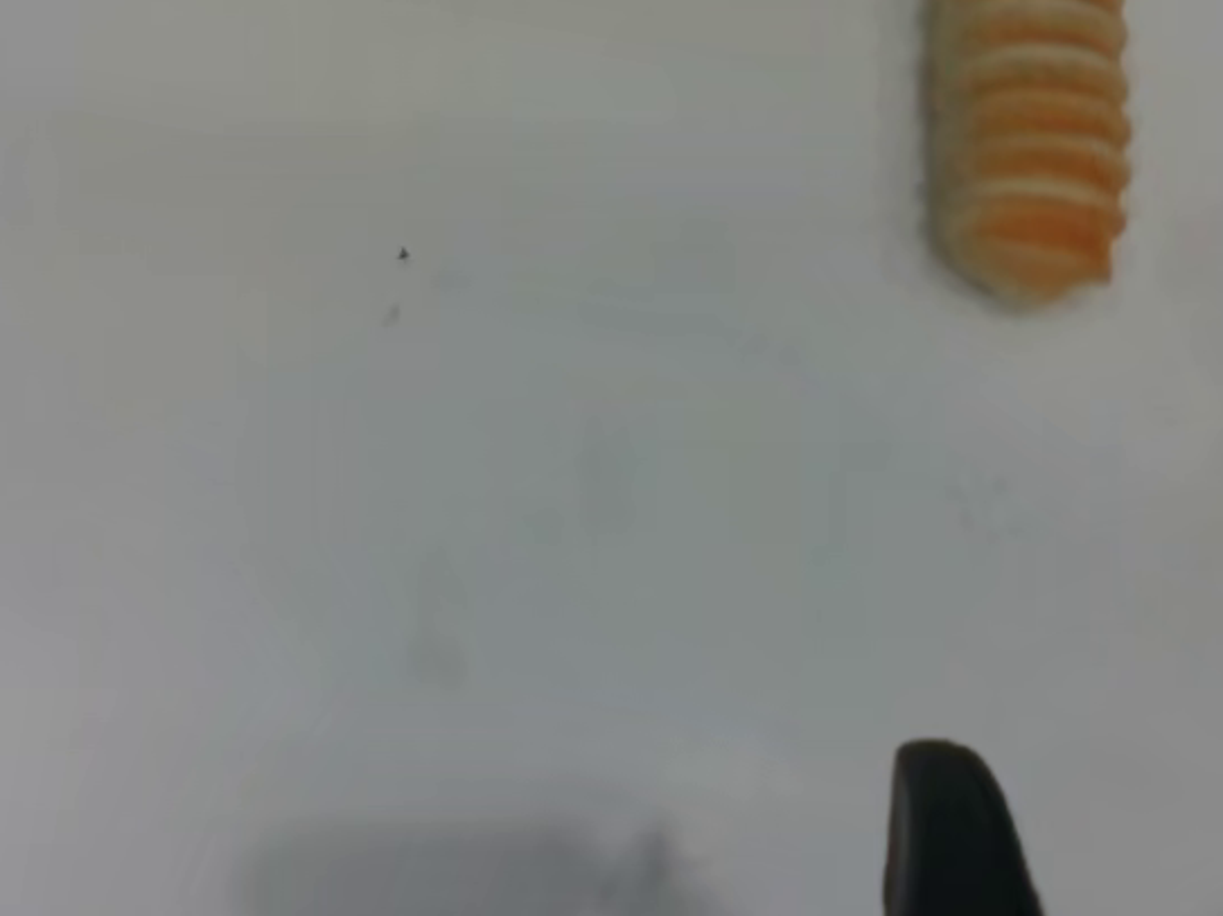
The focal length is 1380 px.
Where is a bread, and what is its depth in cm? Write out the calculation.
Location: (1030, 136)
Edge pixels: (930, 136), (1129, 136)
Apparent span = 1129 - 930 = 199 px
Physical span ≈ 6.4 cm
Depth = focal length * physical span / apparent span = 1380 * 6.4 / 199 = 44.4 cm
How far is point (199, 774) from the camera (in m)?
0.41
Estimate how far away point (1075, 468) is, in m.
0.46
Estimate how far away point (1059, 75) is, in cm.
45.3
